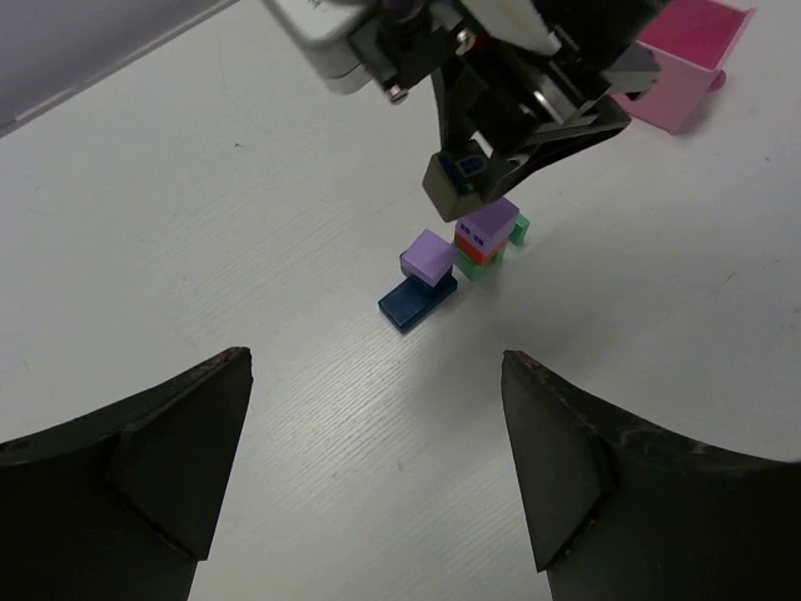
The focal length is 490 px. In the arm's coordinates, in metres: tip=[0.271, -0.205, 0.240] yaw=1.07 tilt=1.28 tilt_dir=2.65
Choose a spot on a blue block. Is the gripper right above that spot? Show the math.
Blue block: at (407, 306)
Going straight down, the gripper lands at: (396, 447)
Error right in the image ≈ 0.009 m
Error up in the image ≈ 0.105 m
Image right, in the arm's axes = (cos(yaw), sin(yaw)) = (cos(1.07), sin(1.07)) = (0.480, 0.877)
Image up, in the arm's axes = (-sin(yaw), cos(yaw)) = (-0.877, 0.480)
Move = error right × image right + error up × image up = 0.009 × (0.480, 0.877) + 0.105 × (-0.877, 0.480) = (-0.088, 0.058) m
Target = tip + move = (0.271, -0.205) + (-0.088, 0.058) = (0.183, -0.147) m
Length of the move = √((-0.088)² + 0.058²) = 0.105 m
Lined up (within 0.02 m)? 0.105 ≥ 0.02, so no
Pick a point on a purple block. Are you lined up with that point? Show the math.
Purple block: at (429, 257)
Going straight down, the gripper lands at: (396, 447)
Error right in the image ≈ 0.025 m
Error up in the image ≈ 0.123 m
Image right, in the arm's axes = (cos(yaw), sin(yaw)) = (cos(1.07), sin(1.07)) = (0.480, 0.877)
Image up, in the arm's axes = (-sin(yaw), cos(yaw)) = (-0.877, 0.480)
Move = error right × image right + error up × image up = 0.025 × (0.480, 0.877) + 0.123 × (-0.877, 0.480) = (-0.096, 0.081) m
Target = tip + move = (0.271, -0.205) + (-0.096, 0.081) = (0.175, -0.124) m
Length of the move = √((-0.096)² + 0.081²) = 0.126 m
Lined up (within 0.02 m)? 0.126 ≥ 0.02, so no
